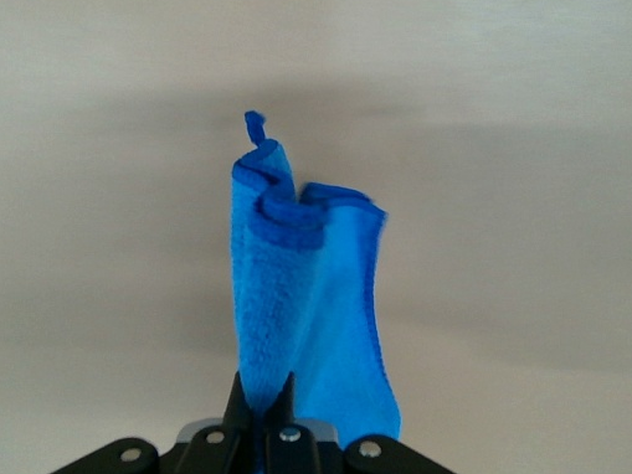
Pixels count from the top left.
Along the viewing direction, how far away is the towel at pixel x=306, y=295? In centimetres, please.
Around 14.7 cm.
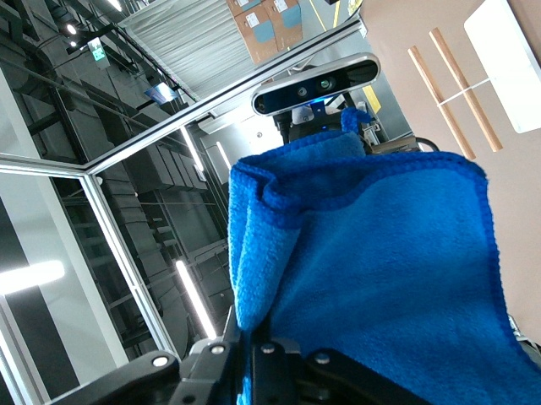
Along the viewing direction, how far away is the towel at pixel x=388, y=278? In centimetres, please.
Around 14.5 cm.
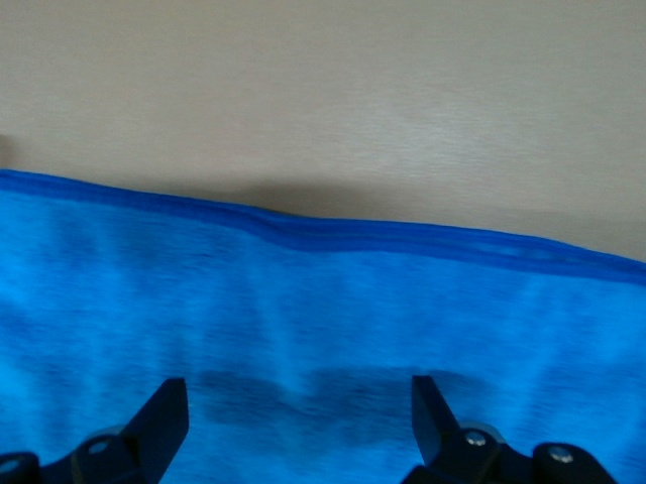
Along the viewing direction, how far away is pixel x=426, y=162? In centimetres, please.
Around 14.1 cm.
